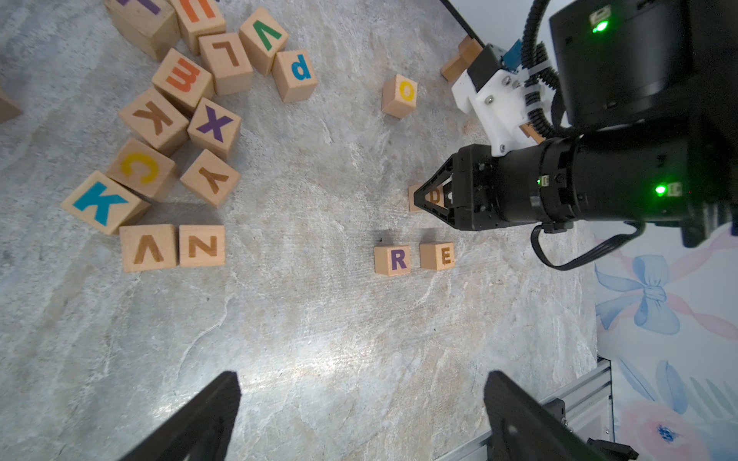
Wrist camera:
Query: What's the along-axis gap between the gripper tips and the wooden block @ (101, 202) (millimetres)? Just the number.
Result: 98
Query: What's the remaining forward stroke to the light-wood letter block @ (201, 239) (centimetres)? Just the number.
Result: 11
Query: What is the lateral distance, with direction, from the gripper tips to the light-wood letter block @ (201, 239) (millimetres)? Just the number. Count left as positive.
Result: 123
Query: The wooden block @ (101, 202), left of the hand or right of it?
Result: left
